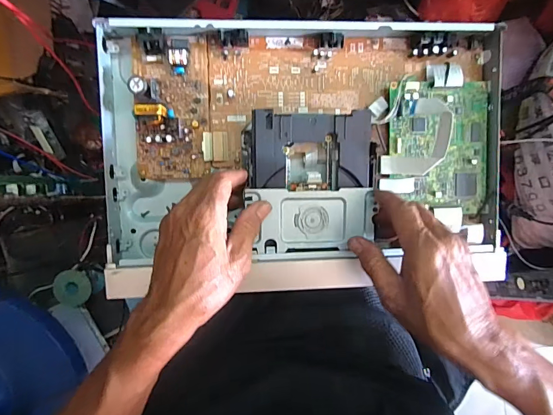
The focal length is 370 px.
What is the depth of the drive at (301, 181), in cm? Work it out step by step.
Edges: (307, 113), (307, 252)
True span ≈ 14.8 cm
Span in pixels = 252 - 113 = 139 px
Depth = focal length · true span / span in pixels = 370 · 14.8 / 139 = 39.4 cm
